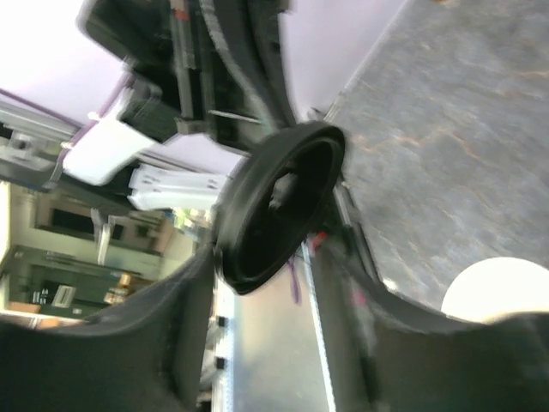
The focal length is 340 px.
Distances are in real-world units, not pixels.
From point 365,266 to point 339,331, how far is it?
0.398 meters

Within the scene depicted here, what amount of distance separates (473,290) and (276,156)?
0.658 ft

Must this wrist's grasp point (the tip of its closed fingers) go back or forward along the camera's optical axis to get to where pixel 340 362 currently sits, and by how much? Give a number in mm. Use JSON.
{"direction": "back", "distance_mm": 50}

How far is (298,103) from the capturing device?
2.551ft

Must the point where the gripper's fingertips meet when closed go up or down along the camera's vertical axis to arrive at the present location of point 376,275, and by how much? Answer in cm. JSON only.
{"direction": "down", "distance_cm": 7.2}

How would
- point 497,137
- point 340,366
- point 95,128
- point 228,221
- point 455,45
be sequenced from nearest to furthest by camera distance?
point 340,366 → point 228,221 → point 497,137 → point 95,128 → point 455,45

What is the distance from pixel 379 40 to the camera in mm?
617

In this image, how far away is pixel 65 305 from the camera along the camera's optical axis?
460.2 cm

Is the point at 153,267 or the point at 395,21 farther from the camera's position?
the point at 153,267

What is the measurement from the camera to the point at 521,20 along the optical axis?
36.7 centimetres

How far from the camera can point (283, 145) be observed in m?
0.125

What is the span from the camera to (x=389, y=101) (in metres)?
0.536

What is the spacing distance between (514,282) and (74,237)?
5.652m

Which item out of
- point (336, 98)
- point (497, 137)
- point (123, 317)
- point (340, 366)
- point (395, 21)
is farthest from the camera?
point (336, 98)

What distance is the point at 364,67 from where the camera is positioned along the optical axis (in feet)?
2.085

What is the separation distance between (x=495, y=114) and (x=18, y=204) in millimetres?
5810

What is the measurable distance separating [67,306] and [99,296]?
416 millimetres

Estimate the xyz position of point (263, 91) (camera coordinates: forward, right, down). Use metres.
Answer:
(0.193, -0.005, -0.066)

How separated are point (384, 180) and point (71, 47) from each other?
59.1 centimetres

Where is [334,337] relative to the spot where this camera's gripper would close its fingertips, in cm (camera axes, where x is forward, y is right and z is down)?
(-4.2, 2.2, 2.1)

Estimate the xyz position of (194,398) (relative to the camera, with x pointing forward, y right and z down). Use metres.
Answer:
(0.095, -0.022, 0.055)

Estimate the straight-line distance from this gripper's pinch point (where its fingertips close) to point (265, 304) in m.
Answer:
0.605

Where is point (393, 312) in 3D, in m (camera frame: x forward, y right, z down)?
(0.076, 0.027, 0.024)

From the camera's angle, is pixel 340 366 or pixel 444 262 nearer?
pixel 340 366

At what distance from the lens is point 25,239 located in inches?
183.55

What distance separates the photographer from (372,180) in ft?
1.700
